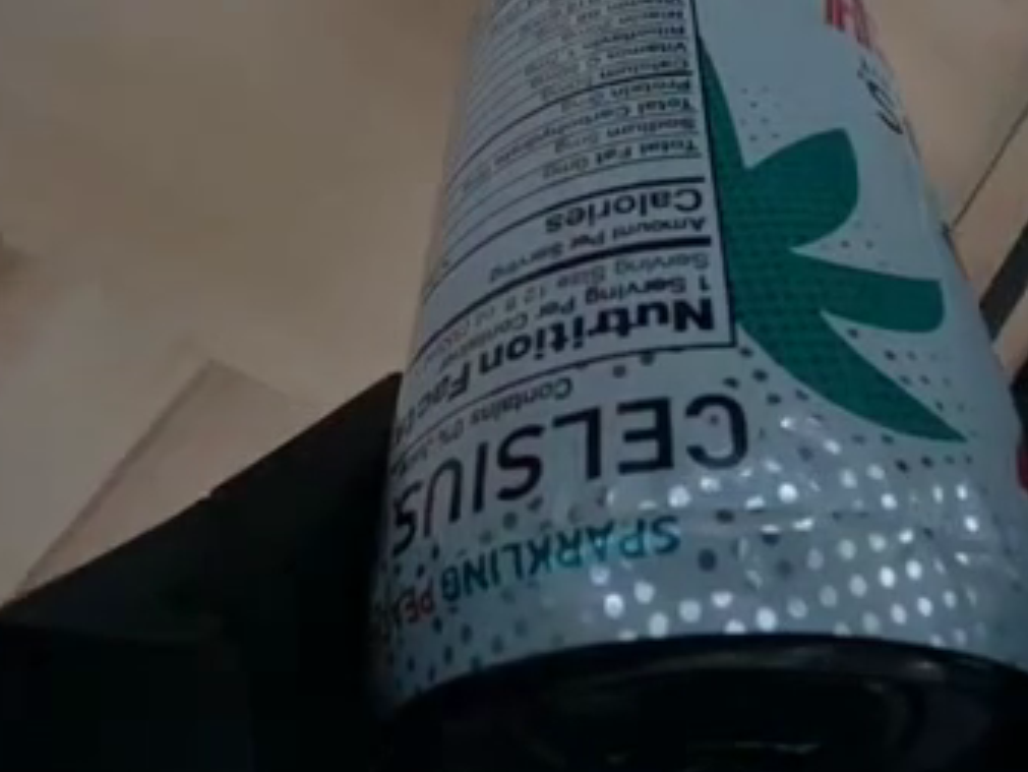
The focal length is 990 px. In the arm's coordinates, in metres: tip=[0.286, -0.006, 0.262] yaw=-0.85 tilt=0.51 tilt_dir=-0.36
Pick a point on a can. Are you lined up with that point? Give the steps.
Can: pixel (681, 276)
Spot straight below the gripper: (391, 281)
Offset right in the image: about -0.015 m, ignoring height (the point only appears right of the landing spot because of the viewpoint)
Offset up in the image: about 0.020 m
Image right, in the arm's axes = (cos(yaw), sin(yaw)) = (cos(-0.85), sin(-0.85)) = (0.660, -0.751)
Image up, in the arm's axes = (-sin(yaw), cos(yaw)) = (0.751, 0.660)
Move = offset right * image right + offset up * image up = -0.015 * (0.660, -0.751) + 0.020 * (0.751, 0.660) = (0.005, 0.024) m
New position = tip + move = (0.286, -0.006) + (0.005, 0.024) = (0.291, 0.018) m
Distance to move = sqrt(0.005^2 + 0.024^2) = 0.025 m
Lined up (within 0.02 m)? 0.025 >= 0.02, so no
